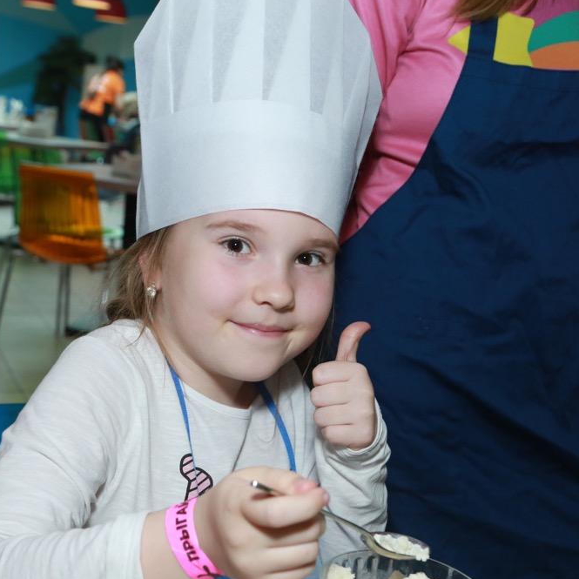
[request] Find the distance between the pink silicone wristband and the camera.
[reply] ~30.8in
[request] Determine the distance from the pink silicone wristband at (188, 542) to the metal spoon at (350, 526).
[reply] ~4.1in
